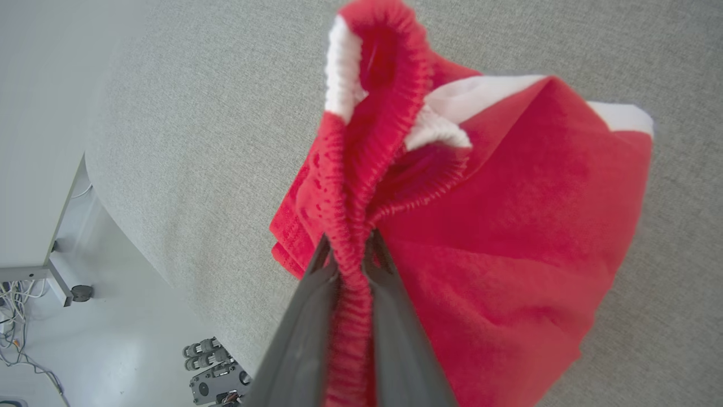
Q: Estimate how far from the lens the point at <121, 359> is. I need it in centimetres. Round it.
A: 79 centimetres.
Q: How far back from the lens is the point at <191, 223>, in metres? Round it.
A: 0.24 metres.
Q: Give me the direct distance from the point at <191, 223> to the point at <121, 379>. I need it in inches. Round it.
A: 38 inches.
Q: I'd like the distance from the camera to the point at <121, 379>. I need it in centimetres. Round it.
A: 80 centimetres.
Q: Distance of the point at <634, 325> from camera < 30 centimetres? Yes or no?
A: Yes.
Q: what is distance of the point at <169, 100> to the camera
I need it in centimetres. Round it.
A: 25 centimetres.
